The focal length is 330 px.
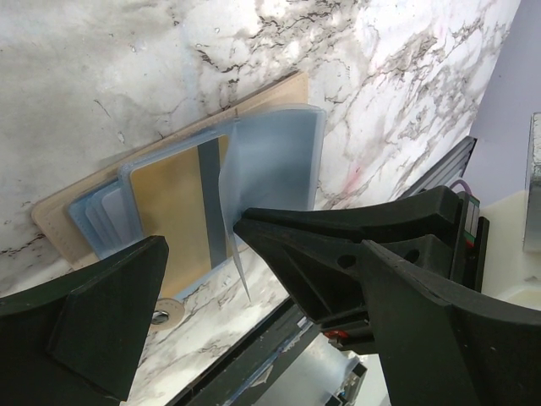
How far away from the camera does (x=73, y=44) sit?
0.368 ft

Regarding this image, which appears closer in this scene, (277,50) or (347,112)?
(277,50)

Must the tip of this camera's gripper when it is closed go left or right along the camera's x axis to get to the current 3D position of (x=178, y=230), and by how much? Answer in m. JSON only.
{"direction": "left", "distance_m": 0.042}

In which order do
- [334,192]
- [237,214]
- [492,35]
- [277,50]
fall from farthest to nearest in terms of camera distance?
1. [492,35]
2. [334,192]
3. [237,214]
4. [277,50]

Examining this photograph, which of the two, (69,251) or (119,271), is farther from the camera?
(69,251)

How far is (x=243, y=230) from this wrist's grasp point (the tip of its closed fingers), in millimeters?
55

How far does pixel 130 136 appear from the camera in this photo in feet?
0.465

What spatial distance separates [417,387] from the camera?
0.286ft

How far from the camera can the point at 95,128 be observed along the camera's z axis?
0.129m

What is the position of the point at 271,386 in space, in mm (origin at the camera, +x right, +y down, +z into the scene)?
(-1, 226, 415)

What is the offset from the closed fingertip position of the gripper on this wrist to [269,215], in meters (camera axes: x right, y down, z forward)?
(0.004, -0.014, 0.055)

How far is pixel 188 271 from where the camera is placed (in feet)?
0.637

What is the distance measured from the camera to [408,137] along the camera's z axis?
1.289ft

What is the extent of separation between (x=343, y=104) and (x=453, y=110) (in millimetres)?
317

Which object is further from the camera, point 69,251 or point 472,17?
point 472,17

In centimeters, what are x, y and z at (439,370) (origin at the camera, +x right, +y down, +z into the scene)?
(3.8, 3.8, 7.5)

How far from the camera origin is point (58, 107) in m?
0.117

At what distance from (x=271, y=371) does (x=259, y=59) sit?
0.350 meters

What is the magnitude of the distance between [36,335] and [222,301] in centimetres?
19.0

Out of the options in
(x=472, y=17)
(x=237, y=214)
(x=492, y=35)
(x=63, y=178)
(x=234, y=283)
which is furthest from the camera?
(x=492, y=35)

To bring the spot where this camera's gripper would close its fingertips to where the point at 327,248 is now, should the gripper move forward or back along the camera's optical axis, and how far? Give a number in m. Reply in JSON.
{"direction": "forward", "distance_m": 0.023}

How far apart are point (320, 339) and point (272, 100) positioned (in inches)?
15.54

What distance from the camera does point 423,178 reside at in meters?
0.530

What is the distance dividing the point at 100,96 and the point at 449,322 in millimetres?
136

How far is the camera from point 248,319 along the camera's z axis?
0.298 m

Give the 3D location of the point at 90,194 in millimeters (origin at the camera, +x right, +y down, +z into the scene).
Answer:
(-76, -5, 136)

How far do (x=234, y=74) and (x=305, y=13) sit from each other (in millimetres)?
58
